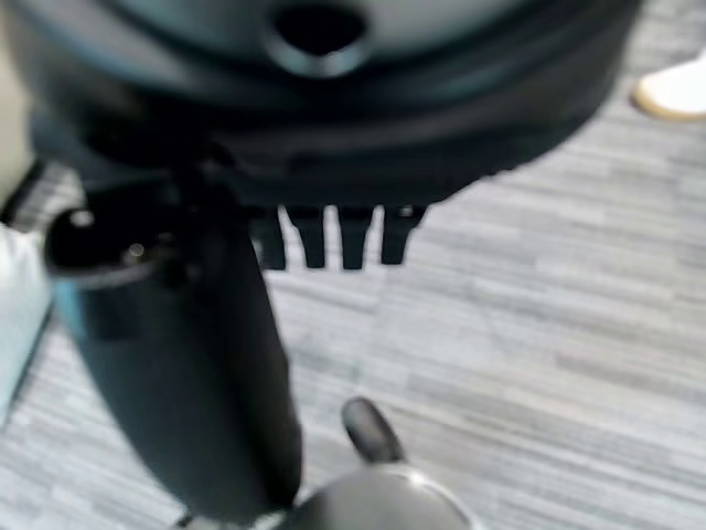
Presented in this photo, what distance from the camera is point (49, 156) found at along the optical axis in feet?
0.201

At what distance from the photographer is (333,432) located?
59.6 cm

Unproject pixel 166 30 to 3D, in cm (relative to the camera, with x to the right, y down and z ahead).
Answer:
(-2.4, -3.2, 4.4)

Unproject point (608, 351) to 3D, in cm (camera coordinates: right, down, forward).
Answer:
(43.5, 12.8, 56.7)

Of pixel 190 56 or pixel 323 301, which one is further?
pixel 323 301

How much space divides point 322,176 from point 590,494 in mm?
681

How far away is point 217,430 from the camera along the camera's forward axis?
0.264 ft

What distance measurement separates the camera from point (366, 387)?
1.993ft

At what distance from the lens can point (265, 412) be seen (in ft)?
0.286

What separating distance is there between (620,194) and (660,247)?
121 millimetres

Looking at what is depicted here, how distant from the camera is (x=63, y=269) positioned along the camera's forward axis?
6.0 centimetres

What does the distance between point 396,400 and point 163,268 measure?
1.924 feet

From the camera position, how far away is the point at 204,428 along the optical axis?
0.079 m

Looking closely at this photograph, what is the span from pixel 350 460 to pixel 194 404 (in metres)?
0.578

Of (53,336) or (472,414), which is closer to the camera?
(472,414)

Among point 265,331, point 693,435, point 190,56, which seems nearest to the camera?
point 190,56

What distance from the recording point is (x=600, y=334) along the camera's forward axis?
57.7 centimetres

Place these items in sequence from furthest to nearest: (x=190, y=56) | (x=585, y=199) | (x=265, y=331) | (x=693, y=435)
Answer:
(x=585, y=199), (x=693, y=435), (x=265, y=331), (x=190, y=56)

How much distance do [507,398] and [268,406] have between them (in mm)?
585

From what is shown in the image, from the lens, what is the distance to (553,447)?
1.762 ft

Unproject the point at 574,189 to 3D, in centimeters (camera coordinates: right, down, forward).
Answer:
(44.4, -17.5, 66.8)

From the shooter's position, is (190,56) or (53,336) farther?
(53,336)
